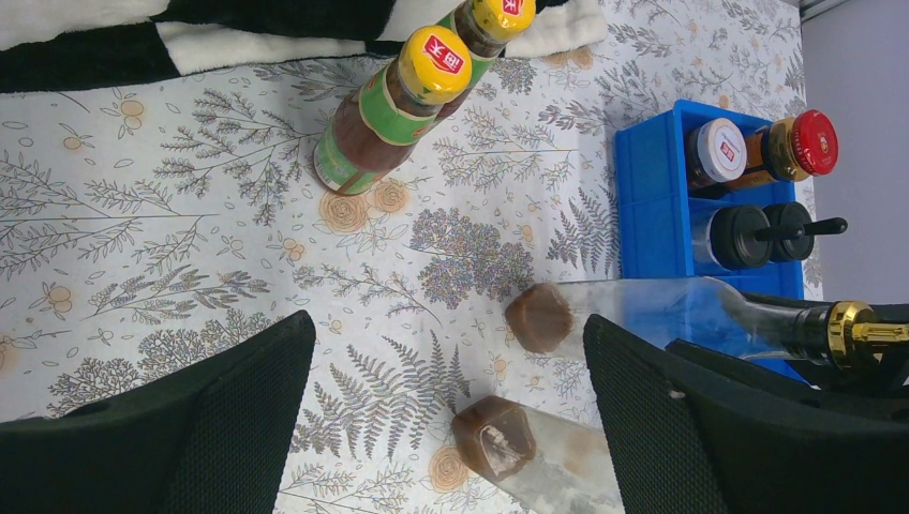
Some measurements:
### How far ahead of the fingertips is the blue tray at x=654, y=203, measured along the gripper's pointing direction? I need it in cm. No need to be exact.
26 centimetres.

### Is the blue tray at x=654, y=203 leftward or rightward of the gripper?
Right.

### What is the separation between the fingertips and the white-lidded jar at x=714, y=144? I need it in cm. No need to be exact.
40 centimetres.

